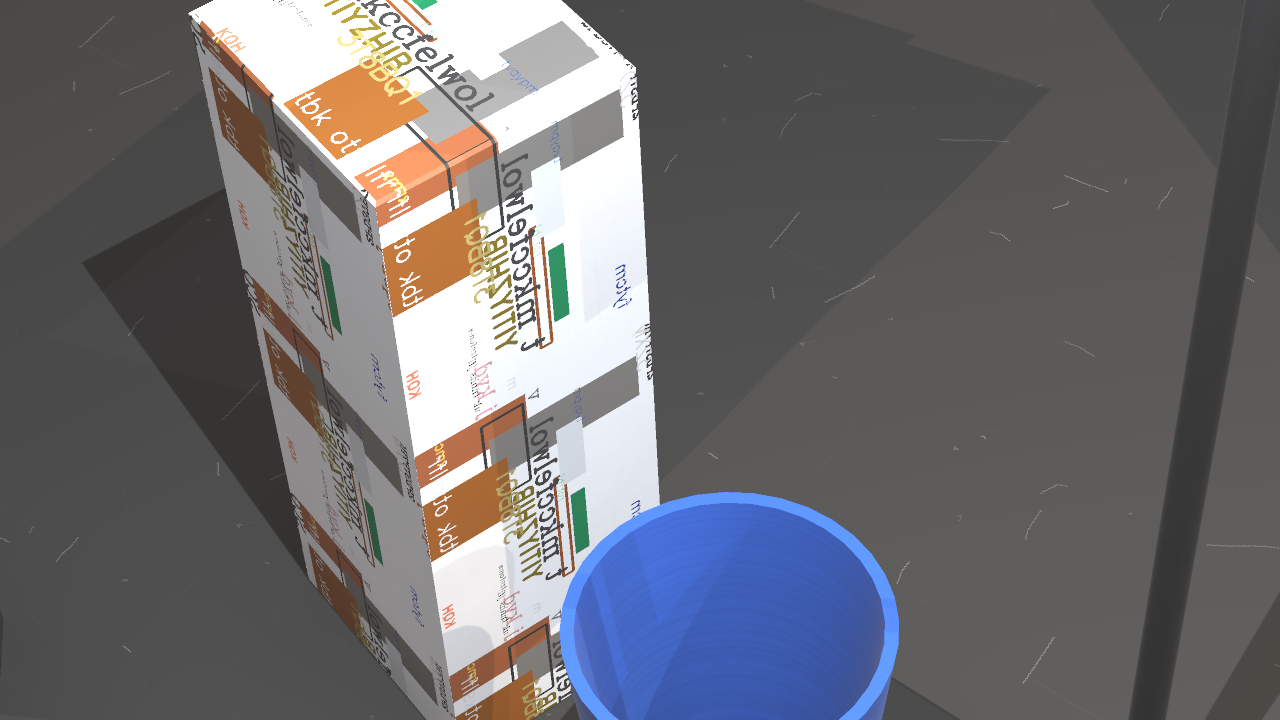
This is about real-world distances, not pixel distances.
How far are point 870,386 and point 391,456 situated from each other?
197 mm

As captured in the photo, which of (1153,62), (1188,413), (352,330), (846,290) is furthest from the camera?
(1153,62)

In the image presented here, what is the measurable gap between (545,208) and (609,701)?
0.391 feet

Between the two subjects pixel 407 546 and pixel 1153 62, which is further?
pixel 1153 62

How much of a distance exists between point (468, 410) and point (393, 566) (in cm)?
7.1

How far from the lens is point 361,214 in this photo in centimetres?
57.5

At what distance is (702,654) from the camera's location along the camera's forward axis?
664 millimetres

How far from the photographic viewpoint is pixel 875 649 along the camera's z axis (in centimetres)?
61.9

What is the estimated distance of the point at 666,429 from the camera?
78.8 centimetres

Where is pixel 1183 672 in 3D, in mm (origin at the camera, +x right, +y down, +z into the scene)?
(139, 80, 728)

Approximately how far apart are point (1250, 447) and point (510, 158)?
0.919 feet

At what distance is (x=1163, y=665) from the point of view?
603 millimetres

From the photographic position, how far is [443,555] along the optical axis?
656 mm

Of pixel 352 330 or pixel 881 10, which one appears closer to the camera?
pixel 352 330

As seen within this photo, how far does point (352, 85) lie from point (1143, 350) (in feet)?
0.973

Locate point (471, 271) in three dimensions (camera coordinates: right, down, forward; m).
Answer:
(-0.035, -0.019, 0.598)

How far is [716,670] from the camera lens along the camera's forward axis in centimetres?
66.8

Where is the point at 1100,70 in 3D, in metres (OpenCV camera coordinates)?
(0.141, -0.089, 0.874)

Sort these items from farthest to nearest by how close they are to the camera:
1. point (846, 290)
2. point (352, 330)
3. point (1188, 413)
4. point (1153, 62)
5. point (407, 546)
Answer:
1. point (1153, 62)
2. point (846, 290)
3. point (407, 546)
4. point (352, 330)
5. point (1188, 413)

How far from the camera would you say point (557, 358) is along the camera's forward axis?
0.636 metres

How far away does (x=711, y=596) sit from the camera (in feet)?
2.134

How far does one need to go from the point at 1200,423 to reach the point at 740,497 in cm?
12.4

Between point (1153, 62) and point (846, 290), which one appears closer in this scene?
point (846, 290)
